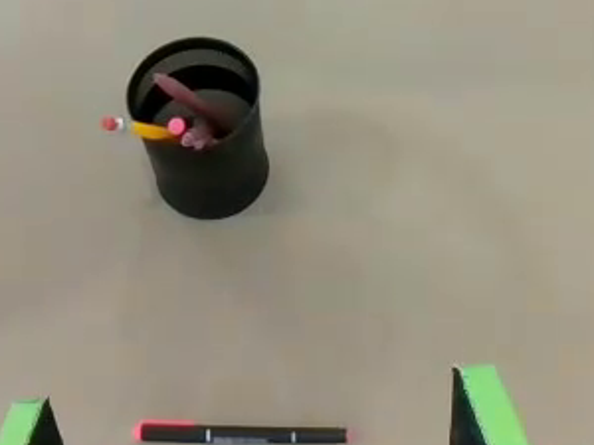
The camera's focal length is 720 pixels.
Operator: If I'm looking through this camera, how far away is the surface at 40,133? [centimetres] Reply in plain English.
Robot: The image puts the surface at 40,133 at a depth of 53.5 cm.
Operator: If I'm looking through this camera, how far away is the surface at 206,111? [centimetres] Reply in plain English.
Robot: The image puts the surface at 206,111 at a depth of 43.4 cm.
Operator: If I'm looking through this camera, how far away is the surface at 175,398? [centimetres] Reply in plain English.
Robot: The image puts the surface at 175,398 at a depth of 44.9 cm.
Operator: If I'm looking through this camera, how far away is the surface at 252,432? [centimetres] Reply in plain English.
Robot: The image puts the surface at 252,432 at a depth of 42.9 cm.
Operator: If I'm looking through this camera, how far away is the surface at 159,240? [centimetres] Reply in plain English.
Robot: The image puts the surface at 159,240 at a depth of 49.6 cm.
Operator: If I'm looking through this camera, how far away is the surface at 440,370? [centimetres] Reply in plain English.
Robot: The image puts the surface at 440,370 at a depth of 45.4 cm.
Operator: distance camera the surface at 389,56
[centimetres] Reply in plain English.
Robot: The camera is separated from the surface at 389,56 by 55.7 cm.
